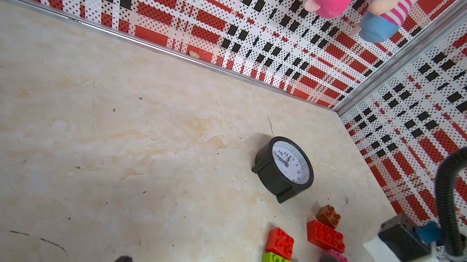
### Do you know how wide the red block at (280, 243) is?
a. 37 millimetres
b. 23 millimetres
a

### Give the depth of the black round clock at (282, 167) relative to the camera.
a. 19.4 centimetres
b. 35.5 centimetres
b

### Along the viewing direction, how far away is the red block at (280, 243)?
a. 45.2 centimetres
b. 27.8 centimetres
b

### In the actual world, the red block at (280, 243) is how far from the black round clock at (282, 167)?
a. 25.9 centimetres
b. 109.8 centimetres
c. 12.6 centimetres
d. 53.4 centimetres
c

